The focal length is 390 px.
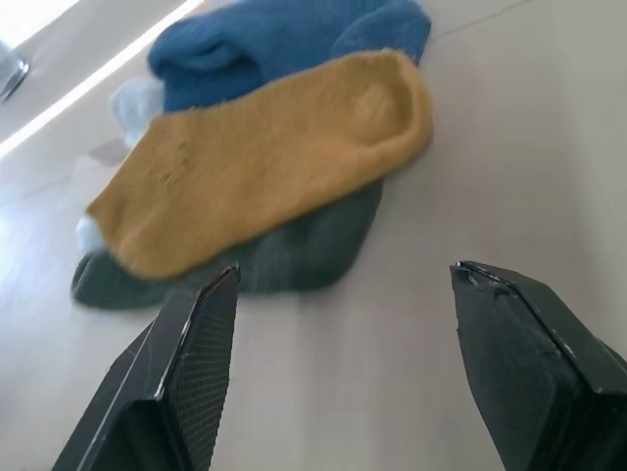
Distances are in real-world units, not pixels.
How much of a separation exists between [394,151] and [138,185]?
5.29 inches

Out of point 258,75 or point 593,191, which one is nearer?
point 593,191

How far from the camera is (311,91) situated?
18.5cm

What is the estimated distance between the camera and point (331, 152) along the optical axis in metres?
0.165

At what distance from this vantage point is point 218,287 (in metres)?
0.086

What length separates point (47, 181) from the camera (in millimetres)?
391

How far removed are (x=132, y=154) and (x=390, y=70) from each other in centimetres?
14.2

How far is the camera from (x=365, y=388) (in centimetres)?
13.5

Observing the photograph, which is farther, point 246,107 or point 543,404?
point 246,107

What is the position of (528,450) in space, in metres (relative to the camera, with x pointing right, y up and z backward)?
(0.037, -0.036, -0.065)

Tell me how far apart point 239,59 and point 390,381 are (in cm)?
18.1

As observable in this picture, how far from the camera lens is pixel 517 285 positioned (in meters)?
0.075

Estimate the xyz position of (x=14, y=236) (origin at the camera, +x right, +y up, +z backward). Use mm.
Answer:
(-285, -2, -371)

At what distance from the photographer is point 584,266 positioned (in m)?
0.122

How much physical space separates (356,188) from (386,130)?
2.9 centimetres

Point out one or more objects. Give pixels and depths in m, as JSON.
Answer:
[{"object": "dark green sock", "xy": [295, 257], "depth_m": 0.162}, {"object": "blue sock", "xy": [285, 40], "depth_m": 0.210}]

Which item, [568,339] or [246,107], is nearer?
[568,339]

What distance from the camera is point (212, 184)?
0.626 ft
